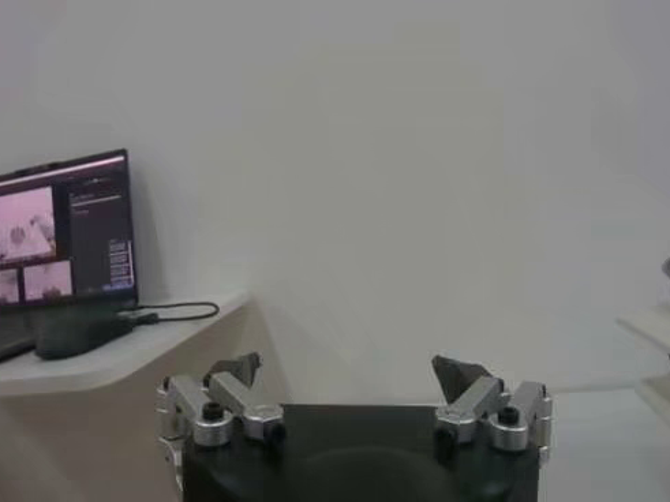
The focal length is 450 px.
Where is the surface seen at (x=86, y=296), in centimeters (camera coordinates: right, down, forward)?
(-39.7, 7.3, 71.0)

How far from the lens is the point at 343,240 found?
2.244 feet

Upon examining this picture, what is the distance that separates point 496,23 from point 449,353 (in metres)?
0.475

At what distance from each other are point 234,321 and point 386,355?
0.816ft

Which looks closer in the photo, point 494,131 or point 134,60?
point 494,131

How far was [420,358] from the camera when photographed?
67.7 cm

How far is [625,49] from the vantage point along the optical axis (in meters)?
0.601

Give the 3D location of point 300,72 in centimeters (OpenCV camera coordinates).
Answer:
(-5.2, -26.8, 67.7)

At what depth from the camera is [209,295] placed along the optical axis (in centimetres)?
72.3

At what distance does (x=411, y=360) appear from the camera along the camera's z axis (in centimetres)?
68.0

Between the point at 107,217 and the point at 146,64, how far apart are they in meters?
0.254

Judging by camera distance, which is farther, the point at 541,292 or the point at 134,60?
the point at 134,60

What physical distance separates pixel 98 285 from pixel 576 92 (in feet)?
2.503

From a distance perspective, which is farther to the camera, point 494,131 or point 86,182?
point 86,182

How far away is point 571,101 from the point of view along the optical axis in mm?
617

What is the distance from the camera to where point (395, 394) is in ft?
2.252

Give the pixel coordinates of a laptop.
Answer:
(47, 232)

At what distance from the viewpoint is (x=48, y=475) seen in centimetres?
80.3
